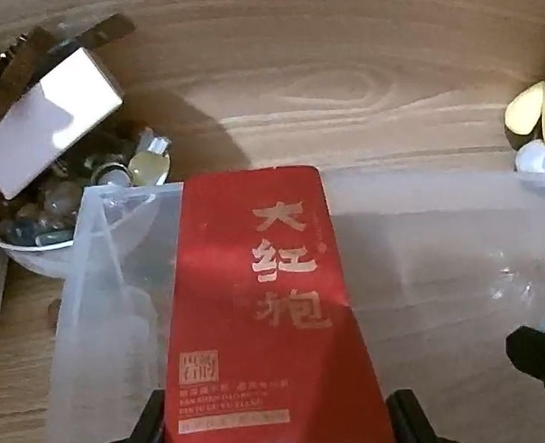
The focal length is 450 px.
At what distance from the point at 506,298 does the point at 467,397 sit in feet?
0.252

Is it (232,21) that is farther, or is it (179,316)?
(232,21)

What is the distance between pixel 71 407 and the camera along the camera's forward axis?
101 mm

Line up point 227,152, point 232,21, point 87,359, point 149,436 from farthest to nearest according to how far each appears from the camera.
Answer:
point 227,152, point 232,21, point 87,359, point 149,436

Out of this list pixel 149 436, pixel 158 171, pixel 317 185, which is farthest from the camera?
pixel 158 171

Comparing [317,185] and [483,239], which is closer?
[317,185]

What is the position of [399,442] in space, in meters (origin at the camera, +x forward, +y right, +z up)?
(0.091, 0.029, -0.050)

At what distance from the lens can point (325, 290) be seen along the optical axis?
0.132m

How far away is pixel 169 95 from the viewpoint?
269 mm

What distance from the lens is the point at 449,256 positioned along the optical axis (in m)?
0.229

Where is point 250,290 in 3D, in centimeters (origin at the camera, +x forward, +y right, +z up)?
(13.2, -0.7, -2.0)

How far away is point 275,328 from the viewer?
0.119 m

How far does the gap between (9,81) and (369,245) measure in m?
0.180

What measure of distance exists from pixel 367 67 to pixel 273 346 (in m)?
0.235

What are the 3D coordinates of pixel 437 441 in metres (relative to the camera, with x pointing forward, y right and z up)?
(0.084, 0.036, -0.046)

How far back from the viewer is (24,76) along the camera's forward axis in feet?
0.551

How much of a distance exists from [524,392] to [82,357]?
7.77 inches

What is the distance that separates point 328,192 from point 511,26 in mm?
241

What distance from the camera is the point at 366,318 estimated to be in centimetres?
22.2

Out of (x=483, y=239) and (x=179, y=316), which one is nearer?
(x=179, y=316)

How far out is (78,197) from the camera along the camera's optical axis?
194 mm

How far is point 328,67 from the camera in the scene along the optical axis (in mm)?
287
